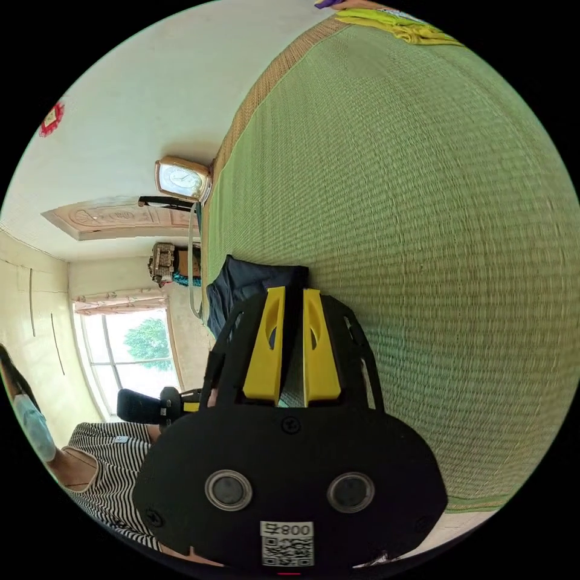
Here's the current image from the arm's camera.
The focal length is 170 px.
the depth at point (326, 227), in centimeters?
17.8 cm

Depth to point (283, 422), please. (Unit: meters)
0.046 m

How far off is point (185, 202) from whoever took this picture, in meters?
1.091 m

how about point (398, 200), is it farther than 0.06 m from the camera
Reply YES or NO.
YES

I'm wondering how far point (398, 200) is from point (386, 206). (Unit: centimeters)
1.2 cm

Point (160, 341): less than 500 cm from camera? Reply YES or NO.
YES

